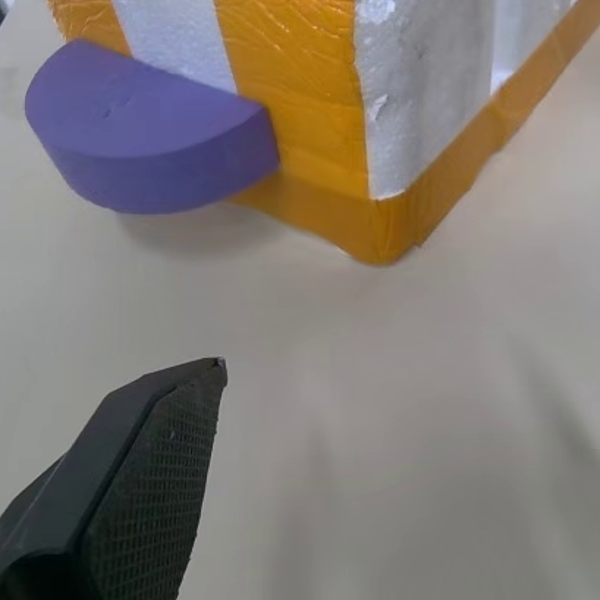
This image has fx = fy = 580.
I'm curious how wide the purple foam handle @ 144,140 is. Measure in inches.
2.1
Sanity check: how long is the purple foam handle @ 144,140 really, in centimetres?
9.0
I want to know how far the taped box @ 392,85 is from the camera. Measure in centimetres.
17.8
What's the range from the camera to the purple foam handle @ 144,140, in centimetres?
18.9
